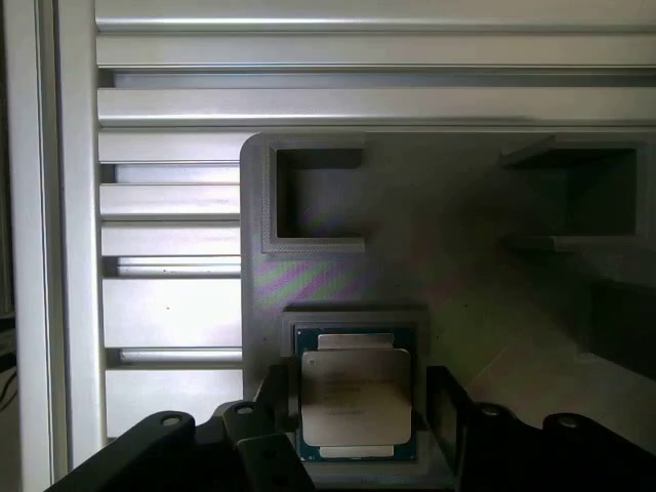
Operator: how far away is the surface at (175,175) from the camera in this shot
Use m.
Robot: Approximately 0.170 m.
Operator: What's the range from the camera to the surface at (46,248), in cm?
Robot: Approximately 16.8 cm.
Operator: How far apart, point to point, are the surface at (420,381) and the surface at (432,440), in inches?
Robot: Approximately 1.1 in.
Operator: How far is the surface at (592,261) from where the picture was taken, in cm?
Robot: Approximately 16.3 cm.
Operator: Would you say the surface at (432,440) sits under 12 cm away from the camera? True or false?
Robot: False.
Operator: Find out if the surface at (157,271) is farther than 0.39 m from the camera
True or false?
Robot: False.
